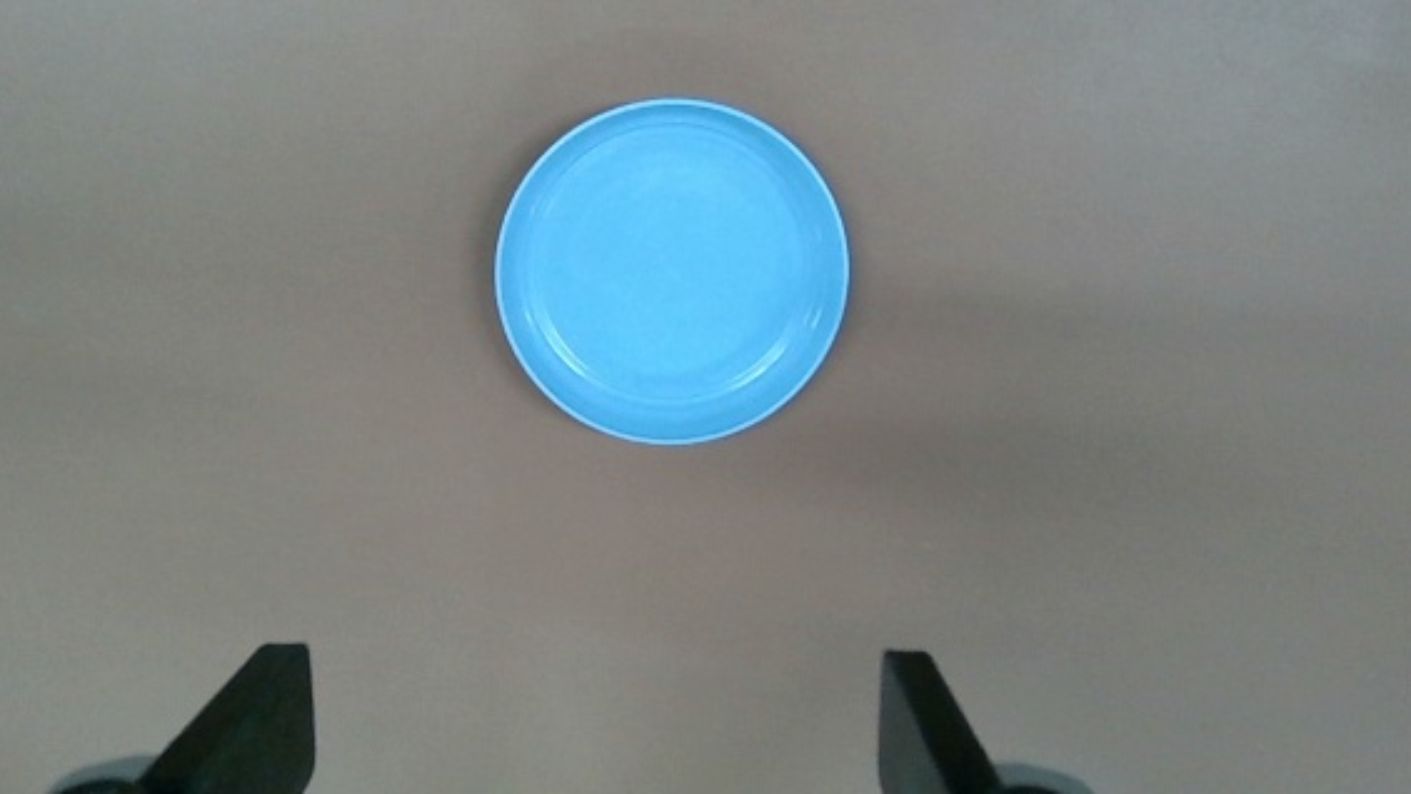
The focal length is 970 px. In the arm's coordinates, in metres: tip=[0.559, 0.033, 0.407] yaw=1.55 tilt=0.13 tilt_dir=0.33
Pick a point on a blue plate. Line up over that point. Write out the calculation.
Blue plate: pixel (673, 245)
Where the gripper would land: (612, 260)
Offset right in the picture ≈ 0.035 m
Offset up in the picture ≈ 0.008 m
Picture right, in the arm's axes = (cos(yaw), sin(yaw)) = (cos(1.55), sin(1.55)) = (0.021, 1.000)
Picture up, in the arm's axes = (-sin(yaw), cos(yaw)) = (-1.000, 0.021)
Move = offset right × picture right + offset up × picture up = 0.035 × (0.021, 1.000) + 0.008 × (-1.000, 0.021) = (-0.007, 0.035) m
Goal = tip + move = (0.559, 0.033) + (-0.007, 0.035) = (0.552, 0.068) m
Distance to move = √((-0.007)² + 0.035²) = 0.036 m
Lined up to begin with (within 0.02 m)? 0.036 ≥ 0.02, so no
